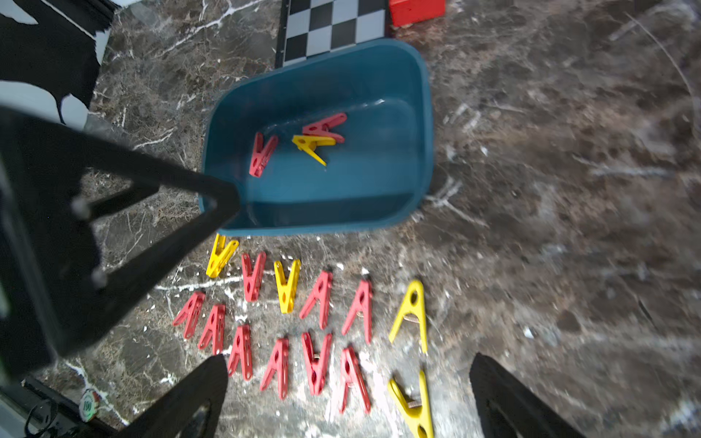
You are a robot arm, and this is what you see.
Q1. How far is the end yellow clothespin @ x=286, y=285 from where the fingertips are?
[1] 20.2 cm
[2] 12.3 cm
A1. 1

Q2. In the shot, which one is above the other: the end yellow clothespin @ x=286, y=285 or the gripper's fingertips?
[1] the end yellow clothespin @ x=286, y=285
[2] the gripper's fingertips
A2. 1

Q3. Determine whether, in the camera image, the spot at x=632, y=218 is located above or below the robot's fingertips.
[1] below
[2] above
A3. 2

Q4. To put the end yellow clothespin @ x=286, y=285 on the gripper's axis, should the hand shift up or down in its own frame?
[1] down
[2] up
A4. 1

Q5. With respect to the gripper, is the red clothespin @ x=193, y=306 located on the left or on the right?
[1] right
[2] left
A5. 2

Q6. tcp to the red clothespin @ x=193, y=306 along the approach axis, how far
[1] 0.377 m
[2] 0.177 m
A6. 2

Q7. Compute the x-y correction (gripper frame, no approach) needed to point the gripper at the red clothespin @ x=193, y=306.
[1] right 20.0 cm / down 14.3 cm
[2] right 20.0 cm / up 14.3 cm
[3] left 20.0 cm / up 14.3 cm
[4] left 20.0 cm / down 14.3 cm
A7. 4

